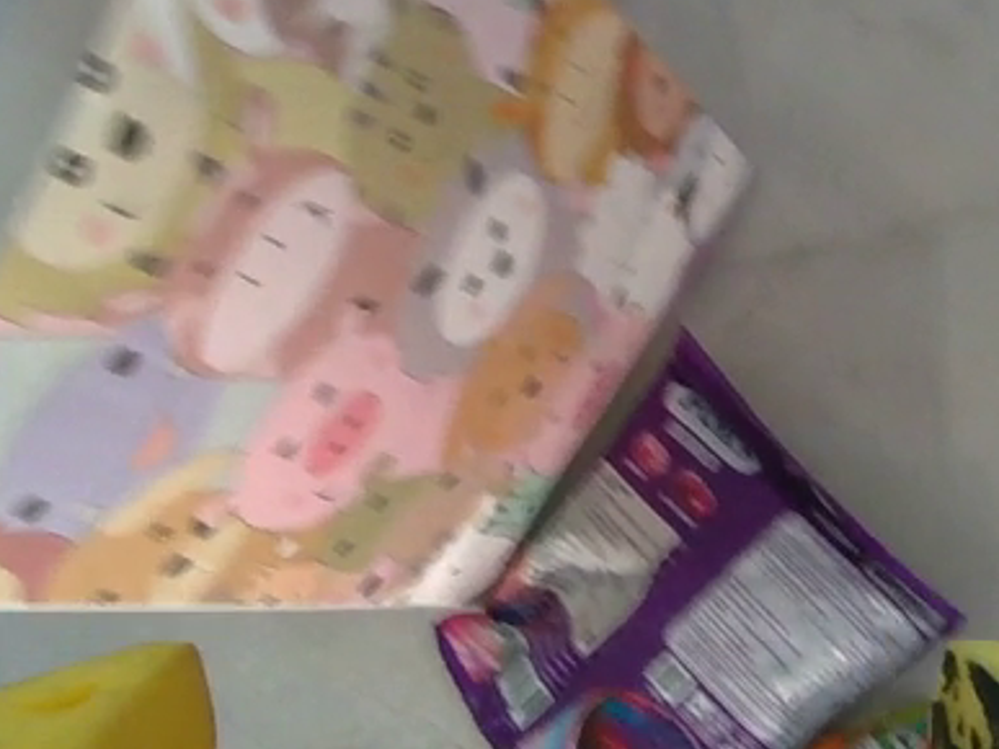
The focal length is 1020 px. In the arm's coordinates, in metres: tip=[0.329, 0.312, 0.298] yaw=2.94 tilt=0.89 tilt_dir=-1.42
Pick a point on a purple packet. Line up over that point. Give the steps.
Purple packet: pixel (700, 608)
Spot straight below the gripper: (905, 691)
Gap right in the picture ≈ -0.058 m
Gap up in the picture ≈ 0.027 m
Picture right, in the arm's axes = (cos(yaw), sin(yaw)) = (cos(2.94), sin(2.94)) = (-0.980, 0.200)
Picture up, in the arm's axes = (-sin(yaw), cos(yaw)) = (-0.200, -0.980)
Move = gap right * picture right + gap up * picture up = -0.058 * (-0.980, 0.200) + 0.027 * (-0.200, -0.980) = (0.051, -0.038) m
Target = tip + move = (0.329, 0.312) + (0.051, -0.038) = (0.380, 0.274) m
Distance to move = sqrt(0.051^2 + (-0.038)^2) = 0.064 m
Lined up before moving (within 0.02 m)? 0.064 >= 0.02, so no
